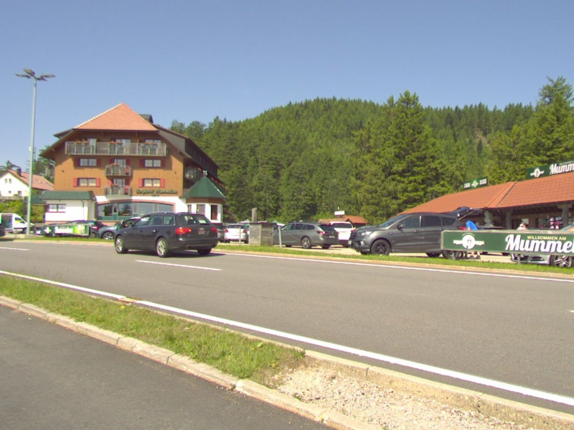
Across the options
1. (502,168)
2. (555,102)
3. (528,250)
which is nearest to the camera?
(528,250)

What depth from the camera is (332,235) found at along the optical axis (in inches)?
978

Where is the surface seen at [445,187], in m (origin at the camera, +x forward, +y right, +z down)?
(68.15, 23.61, -3.96)

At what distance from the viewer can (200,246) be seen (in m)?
14.7

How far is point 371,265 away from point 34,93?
29.4 m

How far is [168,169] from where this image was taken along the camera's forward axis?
73.5m

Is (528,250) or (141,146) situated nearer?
(528,250)

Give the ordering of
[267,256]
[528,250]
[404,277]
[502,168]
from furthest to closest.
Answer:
[502,168] > [267,256] > [528,250] > [404,277]

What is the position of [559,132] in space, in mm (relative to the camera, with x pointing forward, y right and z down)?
(60990, 37364, -11022)

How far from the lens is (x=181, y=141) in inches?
2943

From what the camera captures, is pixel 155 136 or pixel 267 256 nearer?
pixel 267 256

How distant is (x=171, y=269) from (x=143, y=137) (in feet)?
214

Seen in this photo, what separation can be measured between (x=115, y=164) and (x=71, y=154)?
5896mm

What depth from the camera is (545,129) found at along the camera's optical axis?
201 ft

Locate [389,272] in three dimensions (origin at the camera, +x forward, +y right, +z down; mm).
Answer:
(11015, 2429, 1321)

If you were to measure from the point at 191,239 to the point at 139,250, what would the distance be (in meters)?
2.95

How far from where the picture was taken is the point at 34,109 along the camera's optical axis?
109ft

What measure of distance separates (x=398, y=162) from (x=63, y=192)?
48038 millimetres

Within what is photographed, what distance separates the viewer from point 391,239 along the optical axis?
53.7 feet

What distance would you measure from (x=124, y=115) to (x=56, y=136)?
10.5 metres

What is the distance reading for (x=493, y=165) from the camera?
69384 mm

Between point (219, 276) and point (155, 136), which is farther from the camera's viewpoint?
point (155, 136)

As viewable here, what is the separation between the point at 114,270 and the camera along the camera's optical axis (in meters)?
12.5
